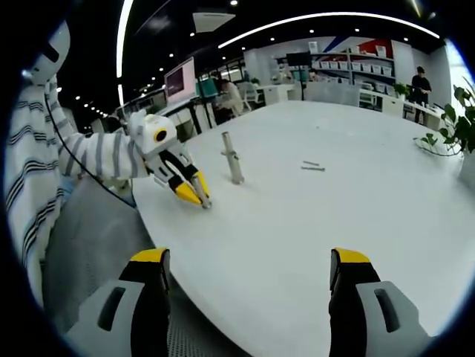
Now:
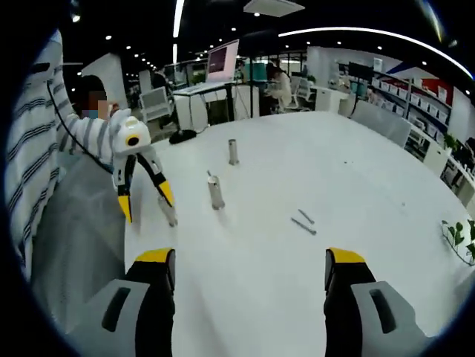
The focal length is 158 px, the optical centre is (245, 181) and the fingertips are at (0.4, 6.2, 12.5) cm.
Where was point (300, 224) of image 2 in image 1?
[310, 168]
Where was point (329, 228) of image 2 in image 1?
[332, 164]
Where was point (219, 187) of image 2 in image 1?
[238, 161]
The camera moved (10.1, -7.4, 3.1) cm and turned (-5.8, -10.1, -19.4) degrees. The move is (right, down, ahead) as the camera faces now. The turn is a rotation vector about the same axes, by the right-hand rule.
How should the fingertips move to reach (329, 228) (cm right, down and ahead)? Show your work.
Same point in image 1: (332, 164)
Lens distortion: large, but it has little effect on this depth
Corrected for the turn = (332, 164) rotated by (5.8, 10.1, 19.4) degrees = (377, 184)
Shift in x = 377 - 329 = 48 px
Pixels from centre = 377 - 245 = 132 px
Depth = (focal length · move right - pixels from centre · move ahead) / shift = (158 · 10.1 - 132 · 3.1) / 48 = (1595.8 - 409.2) / 48 = 1186.6 / 48 = 24.7 cm
Right of the camera ≈ 15.3 cm
Down from the camera ≈ 8.6 cm
From the fingertips = (right, down, depth) - fingertips = (15.3, 8.6, 24.7) - (0.4, 6.2, 12.5) = (14.9, 2.4, 12.2) cm
Would closing now pinch that exact spot? no
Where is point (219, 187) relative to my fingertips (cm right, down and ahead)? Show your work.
Same point in image 1: (238, 161)
Lens distortion: small
Corrected for the turn = (238, 161) rotated by (5.8, 10.1, 19.4) degrees = (276, 148)
Shift in x = 276 - 219 = 57 px
Pixels from centre = 276 - 245 = 31 px
Depth = (focal length · move right - pixels from centre · move ahead) / shift = (158 · 10.1 - 31 · 3.1) / 57 = (1595.8 - 96.1) / 57 = 1499.7 / 57 = 26.3 cm
Right of the camera = (x - centre x) · depth / focal length = (219 - 245) · 26.3 / 158 = -4.3 cm
Down from the camera = (y - centre y) · depth / focal length = (187 - 181) · 26.3 / 158 = 1.0 cm
From the fingertips = (right, down, depth) - fingertips = (-4.3, 1.0, 26.3) - (0.4, 6.2, 12.5) = (-4.7, -5.2, 13.8) cm
Would closing now pinch that exact spot? no
